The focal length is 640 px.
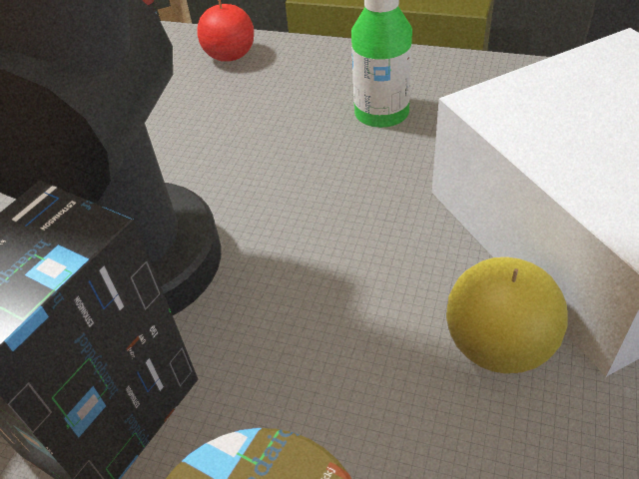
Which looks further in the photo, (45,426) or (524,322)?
(524,322)

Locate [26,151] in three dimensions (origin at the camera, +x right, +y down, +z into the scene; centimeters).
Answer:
(-16.9, -5.1, 36.9)

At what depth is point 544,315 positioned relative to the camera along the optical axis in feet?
1.27

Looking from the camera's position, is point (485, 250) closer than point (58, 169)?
No

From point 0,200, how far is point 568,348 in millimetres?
506

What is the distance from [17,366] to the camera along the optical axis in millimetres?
294

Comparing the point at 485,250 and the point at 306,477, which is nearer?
the point at 306,477

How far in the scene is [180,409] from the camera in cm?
43.3

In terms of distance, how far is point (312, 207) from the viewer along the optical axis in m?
0.56

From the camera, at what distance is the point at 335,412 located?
16.67 inches

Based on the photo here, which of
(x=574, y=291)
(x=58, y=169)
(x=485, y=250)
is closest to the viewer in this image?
(x=58, y=169)

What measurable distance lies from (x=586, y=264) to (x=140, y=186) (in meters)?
0.29

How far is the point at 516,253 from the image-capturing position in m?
0.47

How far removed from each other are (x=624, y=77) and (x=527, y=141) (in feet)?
0.37

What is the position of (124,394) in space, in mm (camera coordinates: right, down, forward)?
(-115, 91, 375)

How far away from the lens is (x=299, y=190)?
575 mm

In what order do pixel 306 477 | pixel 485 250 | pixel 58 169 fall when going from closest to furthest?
pixel 306 477 < pixel 58 169 < pixel 485 250

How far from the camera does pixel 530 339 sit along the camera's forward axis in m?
0.39

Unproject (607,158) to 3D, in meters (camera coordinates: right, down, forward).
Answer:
(0.192, -0.054, 0.427)

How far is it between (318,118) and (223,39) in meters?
0.15

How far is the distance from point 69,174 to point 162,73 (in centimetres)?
9.6

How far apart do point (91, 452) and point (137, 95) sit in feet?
0.69

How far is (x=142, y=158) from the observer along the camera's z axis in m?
0.43
